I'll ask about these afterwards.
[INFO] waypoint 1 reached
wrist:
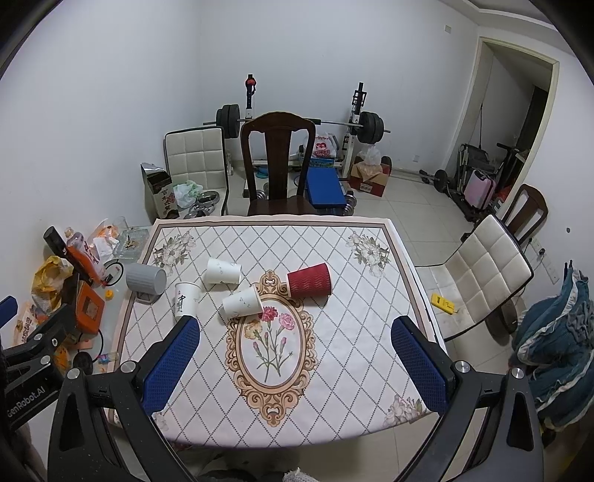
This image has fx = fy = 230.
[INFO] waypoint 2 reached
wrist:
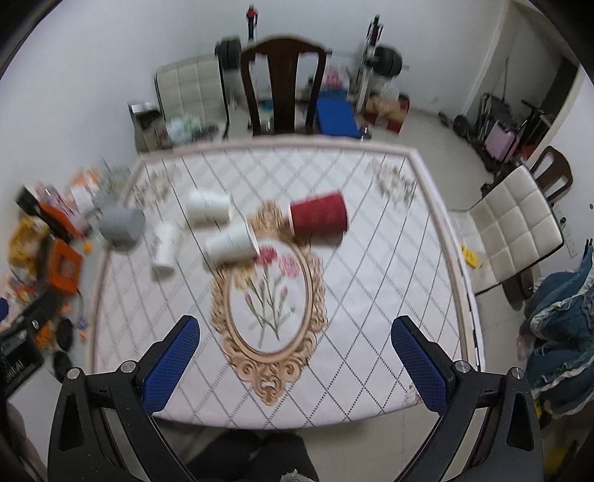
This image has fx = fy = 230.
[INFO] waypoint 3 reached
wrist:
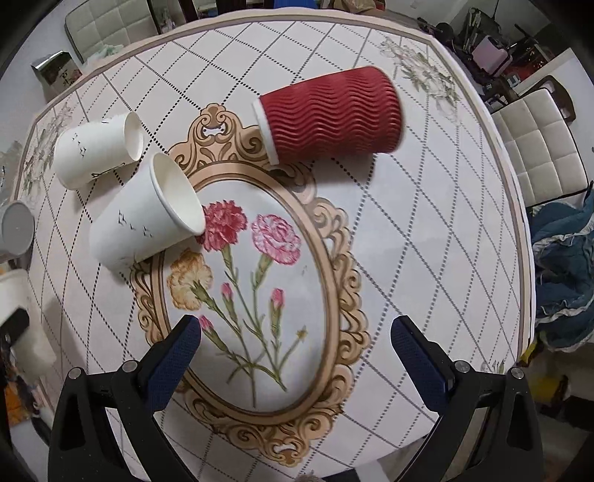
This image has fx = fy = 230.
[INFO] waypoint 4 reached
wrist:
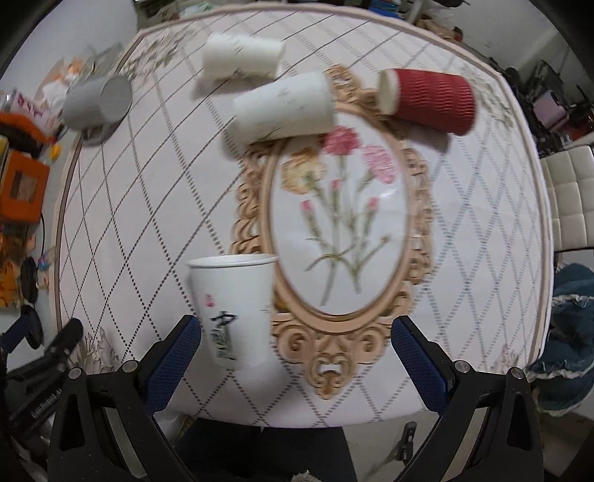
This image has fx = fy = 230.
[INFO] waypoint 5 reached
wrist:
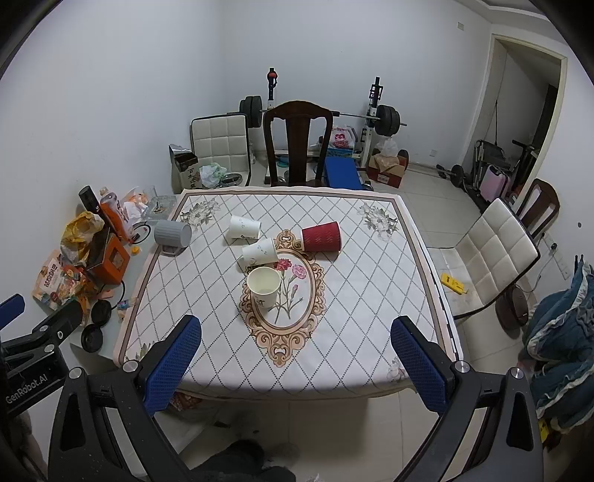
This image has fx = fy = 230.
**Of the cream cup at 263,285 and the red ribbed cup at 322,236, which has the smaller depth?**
cream cup

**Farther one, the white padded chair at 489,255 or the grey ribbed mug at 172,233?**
white padded chair

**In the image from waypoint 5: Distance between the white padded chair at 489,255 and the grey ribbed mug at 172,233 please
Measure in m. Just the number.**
1.36

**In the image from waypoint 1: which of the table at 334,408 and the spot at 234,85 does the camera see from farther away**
spot at 234,85

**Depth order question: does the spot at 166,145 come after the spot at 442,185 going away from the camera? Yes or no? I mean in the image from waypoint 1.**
no

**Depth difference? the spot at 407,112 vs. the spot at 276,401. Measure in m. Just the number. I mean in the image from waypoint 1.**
1.58

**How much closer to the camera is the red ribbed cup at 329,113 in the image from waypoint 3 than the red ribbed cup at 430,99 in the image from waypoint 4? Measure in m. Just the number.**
0.03

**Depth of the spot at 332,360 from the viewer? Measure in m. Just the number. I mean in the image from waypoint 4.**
0.21

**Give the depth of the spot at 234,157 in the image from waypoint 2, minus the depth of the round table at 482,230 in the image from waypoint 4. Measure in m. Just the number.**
0.35

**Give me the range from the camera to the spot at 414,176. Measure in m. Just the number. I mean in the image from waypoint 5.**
2.45

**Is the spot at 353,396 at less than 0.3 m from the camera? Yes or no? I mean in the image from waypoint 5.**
no

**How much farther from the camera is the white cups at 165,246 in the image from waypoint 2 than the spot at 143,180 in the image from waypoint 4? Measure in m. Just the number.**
0.18

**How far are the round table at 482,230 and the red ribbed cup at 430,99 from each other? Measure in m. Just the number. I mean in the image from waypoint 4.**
0.18

